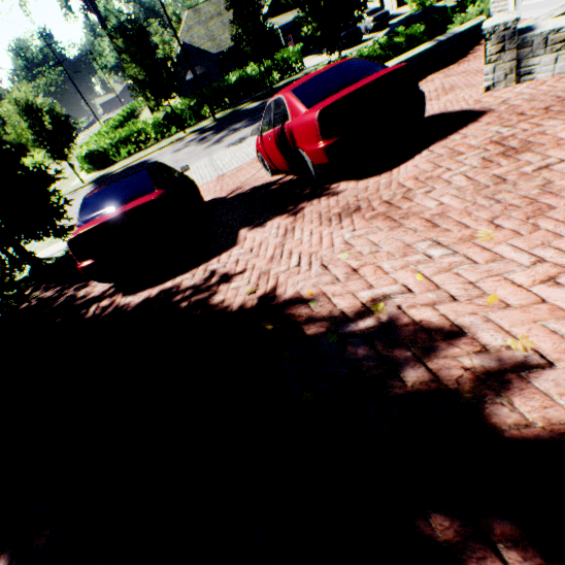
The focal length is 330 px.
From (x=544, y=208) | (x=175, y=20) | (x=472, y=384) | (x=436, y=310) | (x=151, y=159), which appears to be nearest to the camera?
(x=472, y=384)

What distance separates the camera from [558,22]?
4.47 metres

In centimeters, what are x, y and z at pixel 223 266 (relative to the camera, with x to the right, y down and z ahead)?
(-85, -23, 469)

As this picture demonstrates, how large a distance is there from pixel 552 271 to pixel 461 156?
226 cm

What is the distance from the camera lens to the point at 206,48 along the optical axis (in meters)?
32.2

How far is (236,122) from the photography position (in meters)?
20.3

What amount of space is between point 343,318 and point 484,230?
4.97ft

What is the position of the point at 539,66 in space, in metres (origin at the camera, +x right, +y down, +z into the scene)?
(3.76, -3.17, 4.83)

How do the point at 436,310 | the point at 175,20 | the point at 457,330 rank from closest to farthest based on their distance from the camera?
1. the point at 457,330
2. the point at 436,310
3. the point at 175,20

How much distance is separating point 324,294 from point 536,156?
108 inches

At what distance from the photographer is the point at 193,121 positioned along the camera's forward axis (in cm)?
2616

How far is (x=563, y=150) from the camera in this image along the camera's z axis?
11.2 feet

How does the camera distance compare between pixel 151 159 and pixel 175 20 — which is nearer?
pixel 151 159

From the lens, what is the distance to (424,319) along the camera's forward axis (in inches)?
98.7

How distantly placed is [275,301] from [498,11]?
39.4ft

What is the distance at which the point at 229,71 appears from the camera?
1310 inches

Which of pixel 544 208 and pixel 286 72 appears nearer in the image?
pixel 544 208

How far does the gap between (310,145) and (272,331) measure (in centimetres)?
324

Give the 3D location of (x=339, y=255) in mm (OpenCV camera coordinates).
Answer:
(596, -288, 3481)

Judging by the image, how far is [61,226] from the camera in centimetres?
1138

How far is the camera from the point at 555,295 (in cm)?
226

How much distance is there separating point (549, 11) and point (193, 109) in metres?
24.8

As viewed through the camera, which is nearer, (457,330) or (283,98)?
(457,330)
